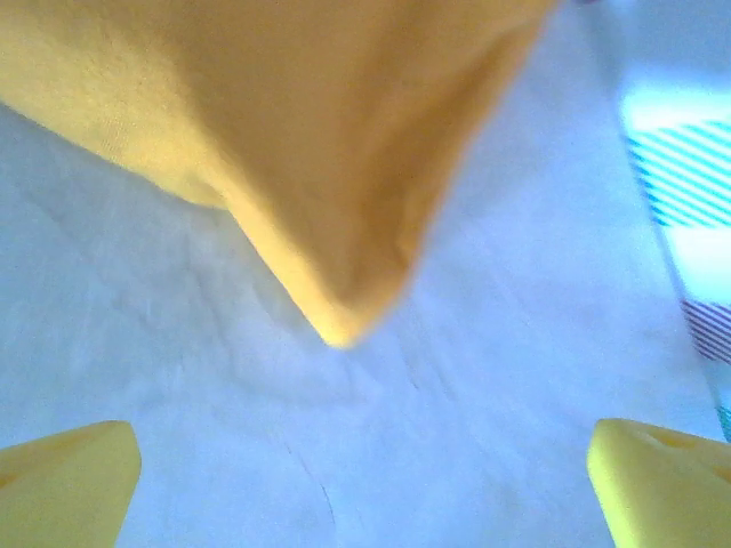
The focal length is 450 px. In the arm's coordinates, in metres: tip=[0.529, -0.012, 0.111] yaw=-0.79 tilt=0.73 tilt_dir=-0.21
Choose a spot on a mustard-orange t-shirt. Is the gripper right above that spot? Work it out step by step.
Mustard-orange t-shirt: at (286, 125)
Spot straight below the gripper: (223, 362)
Gap right in the picture ~ 0.002 m
Gap up in the picture ~ 0.072 m
Picture right, in the arm's axes = (cos(yaw), sin(yaw)) = (cos(-0.79), sin(-0.79)) = (0.704, -0.710)
Picture up, in the arm's axes = (-sin(yaw), cos(yaw)) = (0.710, 0.704)
Move = gap right * picture right + gap up * picture up = 0.002 * (0.704, -0.710) + 0.072 * (0.710, 0.704) = (0.053, 0.049) m
Goal = tip + move = (0.529, -0.012) + (0.053, 0.049) = (0.582, 0.037) m
Distance to move = sqrt(0.053**2 + 0.049**2) = 0.072 m
Lined up (within 0.02 m)? 0.072 >= 0.02, so no
